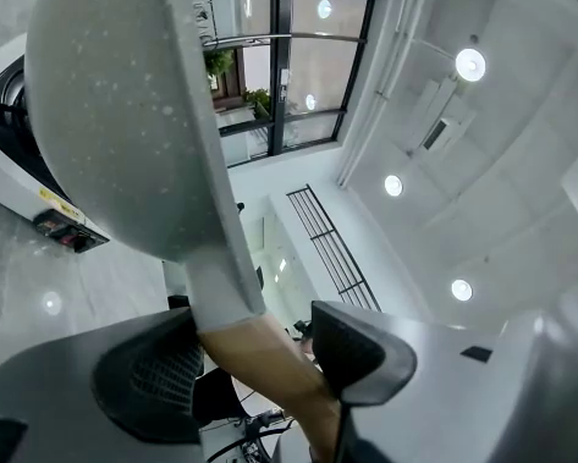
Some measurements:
Behind the point at (x=384, y=304), at a greater camera distance, sits the point at (x=354, y=194), by 1.22 metres.
Between the point at (x=383, y=83) and the point at (x=369, y=266), the one that comes first in depth is the point at (x=383, y=83).
The direct distance between the point at (x=383, y=83) and the point at (x=306, y=284) works out to 4.62 metres.
From the viewpoint of this photo, the point at (x=376, y=249) is 4.72 metres away.
